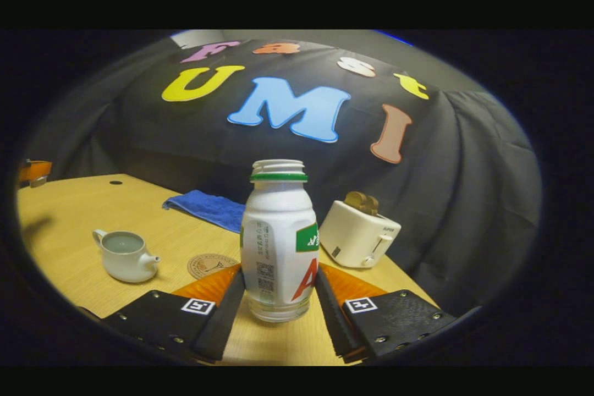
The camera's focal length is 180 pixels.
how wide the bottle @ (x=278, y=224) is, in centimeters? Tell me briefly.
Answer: The physical width of the bottle @ (x=278, y=224) comes out to 5.2 cm.
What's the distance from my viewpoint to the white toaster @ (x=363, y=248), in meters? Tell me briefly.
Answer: The camera sees the white toaster @ (x=363, y=248) at a depth of 0.354 m.
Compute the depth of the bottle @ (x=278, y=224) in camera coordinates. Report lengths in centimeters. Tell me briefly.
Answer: The z-distance from the camera to the bottle @ (x=278, y=224) is 10.5 cm.
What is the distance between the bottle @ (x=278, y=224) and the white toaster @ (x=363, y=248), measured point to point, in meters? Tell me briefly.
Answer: The distance separating the bottle @ (x=278, y=224) and the white toaster @ (x=363, y=248) is roughly 0.324 m.
